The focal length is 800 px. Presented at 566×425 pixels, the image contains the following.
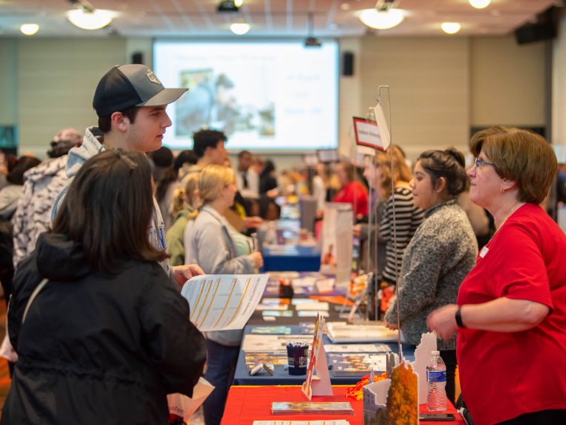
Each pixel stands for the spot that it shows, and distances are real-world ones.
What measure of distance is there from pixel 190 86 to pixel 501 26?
612cm

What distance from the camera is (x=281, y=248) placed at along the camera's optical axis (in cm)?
719

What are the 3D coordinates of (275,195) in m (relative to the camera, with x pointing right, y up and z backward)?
(-0.11, 0.25, -11.46)

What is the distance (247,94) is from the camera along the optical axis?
16.0 m

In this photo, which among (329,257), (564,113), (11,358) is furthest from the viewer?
(564,113)

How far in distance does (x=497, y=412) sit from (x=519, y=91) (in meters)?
15.0

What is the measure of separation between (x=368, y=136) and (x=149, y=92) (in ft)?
6.02

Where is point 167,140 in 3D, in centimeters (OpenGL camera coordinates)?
(-233, 145, -1607)

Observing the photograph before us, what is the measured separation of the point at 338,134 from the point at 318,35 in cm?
202

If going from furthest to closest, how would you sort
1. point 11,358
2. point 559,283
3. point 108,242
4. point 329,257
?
point 329,257 → point 11,358 → point 559,283 → point 108,242

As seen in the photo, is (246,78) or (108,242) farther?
(246,78)

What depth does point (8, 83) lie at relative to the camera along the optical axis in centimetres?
1667

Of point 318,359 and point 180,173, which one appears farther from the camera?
point 180,173

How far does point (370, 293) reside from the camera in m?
3.83

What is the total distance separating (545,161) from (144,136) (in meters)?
1.06

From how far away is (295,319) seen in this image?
3980mm

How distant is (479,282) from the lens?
6.55 ft

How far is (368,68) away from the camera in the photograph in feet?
53.3

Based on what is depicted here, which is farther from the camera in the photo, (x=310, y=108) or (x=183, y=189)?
(x=310, y=108)

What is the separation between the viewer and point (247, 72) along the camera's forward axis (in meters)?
16.0

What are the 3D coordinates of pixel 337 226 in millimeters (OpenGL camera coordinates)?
(346, -86, -5008)

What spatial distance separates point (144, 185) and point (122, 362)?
0.37 m

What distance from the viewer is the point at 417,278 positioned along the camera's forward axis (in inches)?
117
